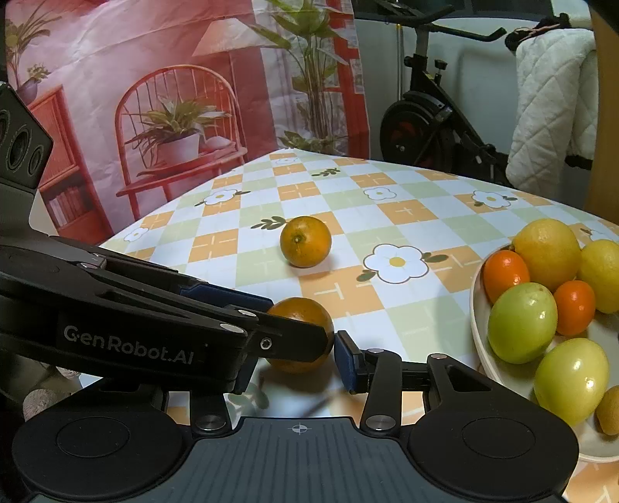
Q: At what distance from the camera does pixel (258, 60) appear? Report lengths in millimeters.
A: 749 mm.
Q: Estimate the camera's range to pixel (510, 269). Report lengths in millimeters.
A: 155 mm.
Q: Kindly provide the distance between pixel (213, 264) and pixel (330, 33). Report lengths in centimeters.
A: 99.2 cm.
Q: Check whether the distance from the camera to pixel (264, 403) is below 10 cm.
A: No.
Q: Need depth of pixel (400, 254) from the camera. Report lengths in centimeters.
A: 24.7 cm.
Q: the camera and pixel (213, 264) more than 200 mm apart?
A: Yes.
